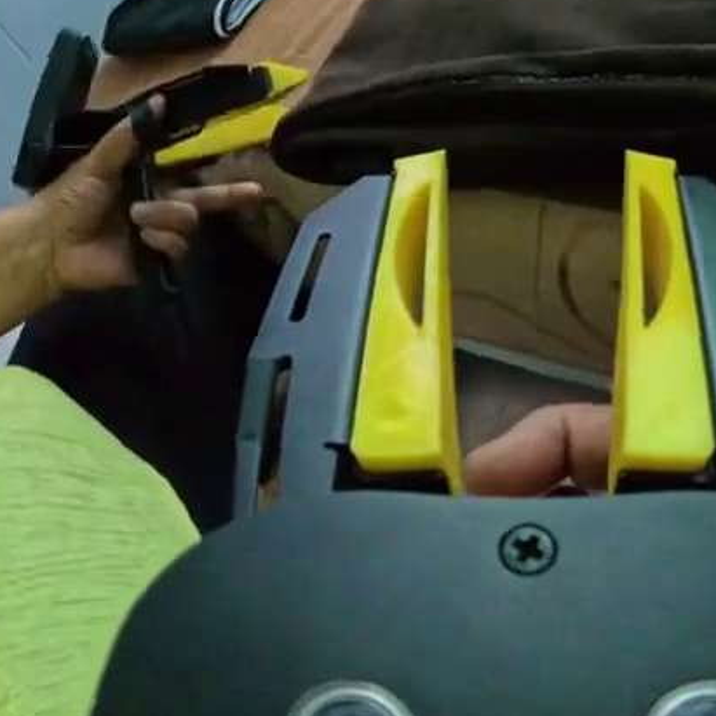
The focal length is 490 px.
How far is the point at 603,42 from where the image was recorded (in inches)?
8.99

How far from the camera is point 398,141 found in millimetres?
303

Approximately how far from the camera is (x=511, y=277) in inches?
13.20

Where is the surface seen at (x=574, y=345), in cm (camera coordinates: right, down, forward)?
(16.1, -0.4, 35.2)

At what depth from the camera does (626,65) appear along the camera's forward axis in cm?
19.3

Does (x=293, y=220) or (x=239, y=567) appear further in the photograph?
(x=293, y=220)

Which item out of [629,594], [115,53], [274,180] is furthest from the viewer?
[115,53]

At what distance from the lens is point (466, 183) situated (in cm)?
31.1

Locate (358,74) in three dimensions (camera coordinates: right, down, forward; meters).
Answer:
(-0.013, -0.233, 0.373)

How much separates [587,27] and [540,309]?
20.7 cm

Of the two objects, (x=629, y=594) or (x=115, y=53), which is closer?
(x=629, y=594)

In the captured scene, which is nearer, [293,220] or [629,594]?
[629,594]

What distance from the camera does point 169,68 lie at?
68.5 cm

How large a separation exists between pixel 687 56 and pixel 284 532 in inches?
10.32

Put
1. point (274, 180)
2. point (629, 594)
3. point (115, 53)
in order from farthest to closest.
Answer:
point (115, 53) > point (274, 180) > point (629, 594)

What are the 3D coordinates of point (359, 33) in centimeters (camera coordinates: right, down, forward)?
(-1.7, -29.8, 40.2)

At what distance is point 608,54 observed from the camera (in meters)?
0.20

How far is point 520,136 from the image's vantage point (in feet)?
0.82

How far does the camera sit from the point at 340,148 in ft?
1.10

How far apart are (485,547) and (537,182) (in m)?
0.28

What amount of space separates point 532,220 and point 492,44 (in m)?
0.14

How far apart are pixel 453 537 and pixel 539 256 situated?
0.29 meters

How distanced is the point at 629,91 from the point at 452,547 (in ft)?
0.79
